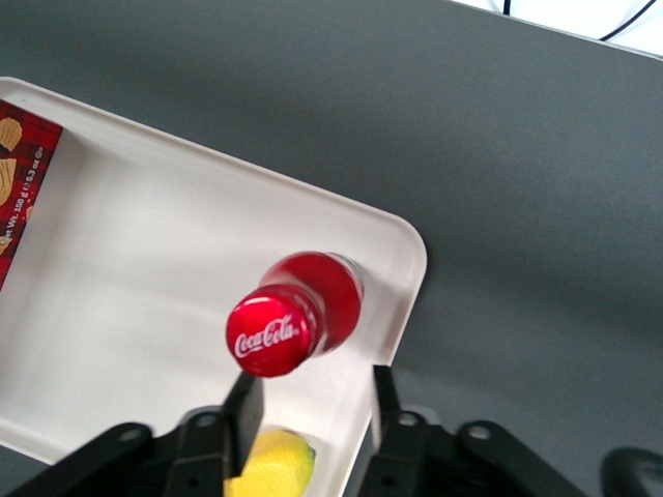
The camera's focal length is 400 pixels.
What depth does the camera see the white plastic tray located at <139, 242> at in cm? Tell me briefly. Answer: 31.3 cm from the camera.
